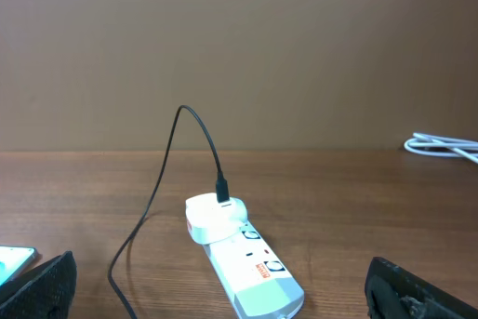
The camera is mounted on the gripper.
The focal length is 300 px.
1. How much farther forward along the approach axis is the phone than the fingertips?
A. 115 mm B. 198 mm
B
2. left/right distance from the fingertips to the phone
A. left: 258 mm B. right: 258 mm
A
